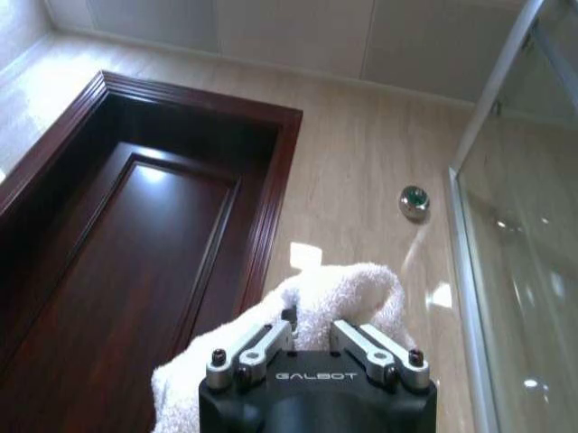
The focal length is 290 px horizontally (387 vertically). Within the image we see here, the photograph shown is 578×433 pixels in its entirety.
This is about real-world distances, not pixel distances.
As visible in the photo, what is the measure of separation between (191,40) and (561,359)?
142.4 cm

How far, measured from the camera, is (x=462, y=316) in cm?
73.0

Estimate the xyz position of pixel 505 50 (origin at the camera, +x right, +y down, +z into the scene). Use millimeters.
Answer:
(540, -317, 738)

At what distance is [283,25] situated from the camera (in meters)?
1.16

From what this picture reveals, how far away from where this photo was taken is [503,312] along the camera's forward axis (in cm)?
66.5

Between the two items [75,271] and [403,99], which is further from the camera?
[403,99]

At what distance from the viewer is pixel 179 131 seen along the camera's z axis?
1162 mm

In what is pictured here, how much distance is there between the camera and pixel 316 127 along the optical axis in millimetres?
1090

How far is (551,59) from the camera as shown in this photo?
0.60 metres

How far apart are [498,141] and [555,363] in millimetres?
428

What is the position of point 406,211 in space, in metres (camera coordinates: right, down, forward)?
(0.351, -0.014, 0.892)

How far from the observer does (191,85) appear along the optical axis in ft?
3.95

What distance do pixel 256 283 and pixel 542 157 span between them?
2.198 feet

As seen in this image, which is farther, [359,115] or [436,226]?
[359,115]

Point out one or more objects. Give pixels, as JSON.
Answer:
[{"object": "towel", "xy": [352, 289]}]

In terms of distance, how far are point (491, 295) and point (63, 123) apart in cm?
138.1

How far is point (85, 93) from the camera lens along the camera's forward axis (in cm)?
111.4

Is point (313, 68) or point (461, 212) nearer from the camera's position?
point (461, 212)
